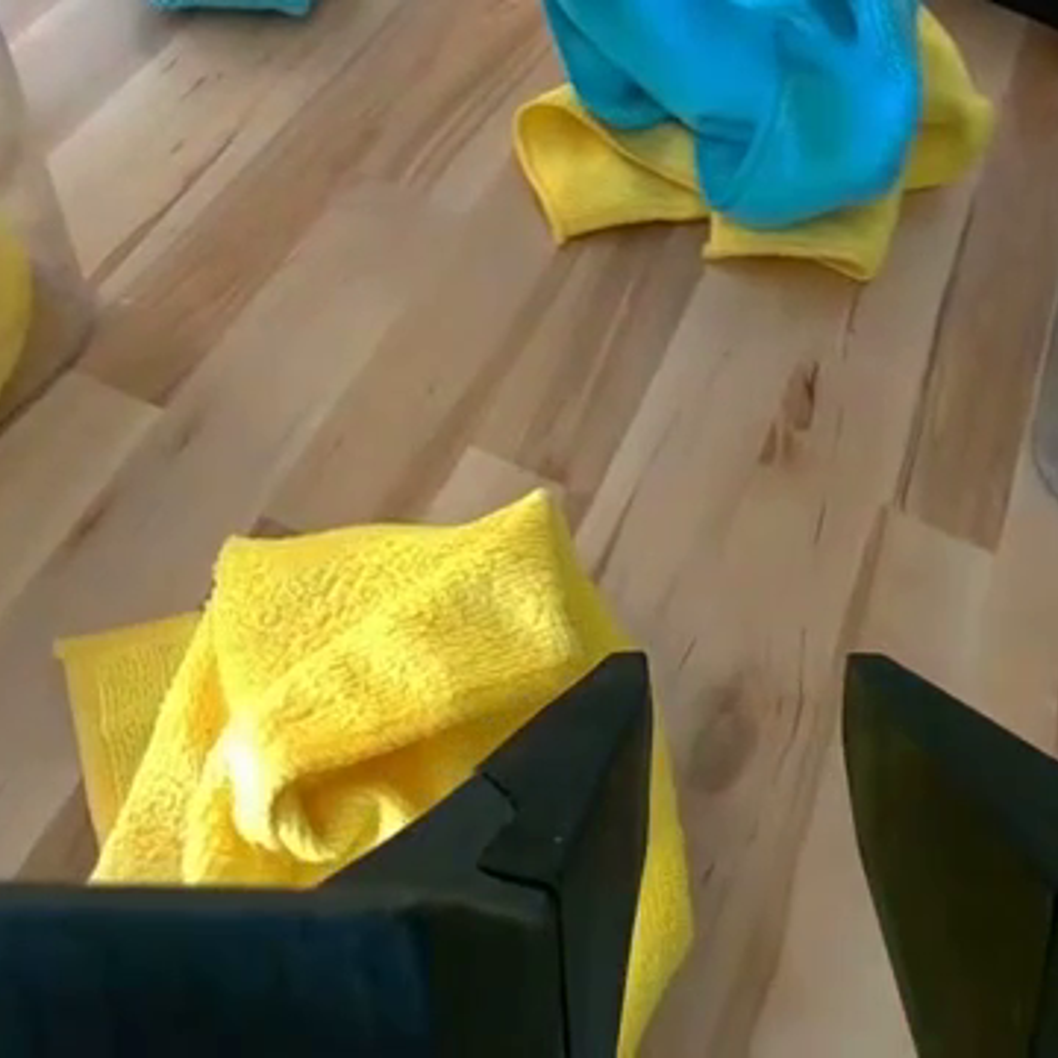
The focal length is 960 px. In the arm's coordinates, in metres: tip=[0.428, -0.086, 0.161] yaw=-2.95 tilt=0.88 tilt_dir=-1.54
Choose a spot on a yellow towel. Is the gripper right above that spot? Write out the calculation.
Yellow towel: at (321, 700)
Going straight down, the gripper lands at: (592, 916)
Gap right in the picture ≈ -0.067 m
Gap up in the picture ≈ 0.035 m
Picture right, in the arm's axes = (cos(yaw), sin(yaw)) = (cos(-2.95), sin(-2.95)) = (-0.982, -0.190)
Picture up, in the arm's axes = (-sin(yaw), cos(yaw)) = (0.190, -0.982)
Move = gap right * picture right + gap up * picture up = -0.067 * (-0.982, -0.190) + 0.035 * (0.190, -0.982) = (0.072, -0.022) m
New position = tip + move = (0.428, -0.086) + (0.072, -0.022) = (0.500, -0.108) m
Length of the move = sqrt(0.072^2 + (-0.022)^2) = 0.075 m
Lined up (within 0.02 m)? 0.075 >= 0.02, so no
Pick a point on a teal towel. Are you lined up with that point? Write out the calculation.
Teal towel: at (786, 74)
Going straight down, the gripper lands at: (592, 916)
Gap right in the picture ≈ 0.050 m
Gap up in the picture ≈ 0.268 m
Picture right, in the arm's axes = (cos(yaw), sin(yaw)) = (cos(-2.95), sin(-2.95)) = (-0.982, -0.190)
Picture up, in the arm's axes = (-sin(yaw), cos(yaw)) = (0.190, -0.982)
Move = gap right * picture right + gap up * picture up = 0.050 * (-0.982, -0.190) + 0.268 * (0.190, -0.982) = (0.002, -0.273) m
New position = tip + move = (0.428, -0.086) + (0.002, -0.273) = (0.430, -0.359) m
Length of the move = sqrt(0.002^2 + (-0.273)^2) = 0.273 m
Lined up (within 0.02 m)? 0.273 >= 0.02, so no
